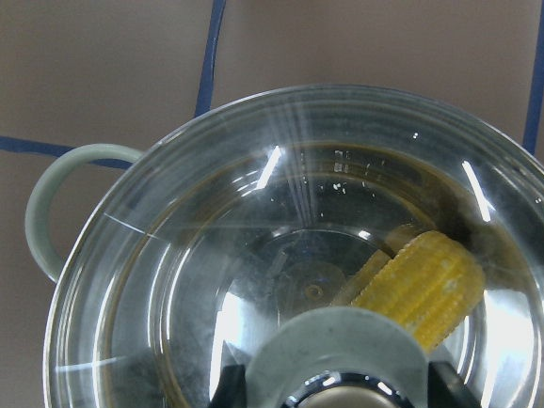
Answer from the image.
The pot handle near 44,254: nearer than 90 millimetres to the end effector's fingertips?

No.

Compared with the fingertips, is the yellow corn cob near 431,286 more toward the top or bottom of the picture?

The yellow corn cob near 431,286 is closer to the top edge than the fingertips.

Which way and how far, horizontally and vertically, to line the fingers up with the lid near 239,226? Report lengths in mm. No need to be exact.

50 millimetres to the left and 46 millimetres up.

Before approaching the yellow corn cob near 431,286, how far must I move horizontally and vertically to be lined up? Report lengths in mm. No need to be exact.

About 55 millimetres to the right and 18 millimetres up.

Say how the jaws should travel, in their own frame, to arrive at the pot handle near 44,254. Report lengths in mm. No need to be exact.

In the gripper's own frame, the offset from the fingertips to the pot handle near 44,254 is 128 millimetres to the left, 41 millimetres up and 40 millimetres forward.

